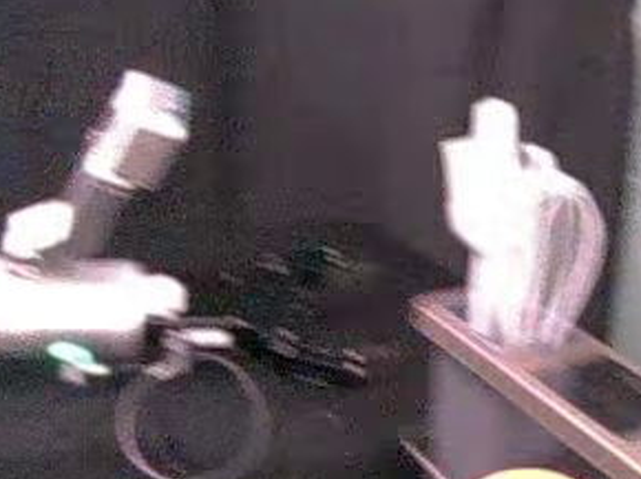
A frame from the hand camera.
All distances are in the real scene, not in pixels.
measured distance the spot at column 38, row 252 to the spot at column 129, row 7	43.7 cm
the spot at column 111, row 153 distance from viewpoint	43.9 cm
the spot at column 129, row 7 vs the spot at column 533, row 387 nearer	The spot at column 533, row 387
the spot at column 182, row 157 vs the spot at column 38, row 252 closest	The spot at column 38, row 252
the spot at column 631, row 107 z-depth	98.3 cm
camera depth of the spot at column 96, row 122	89.5 cm
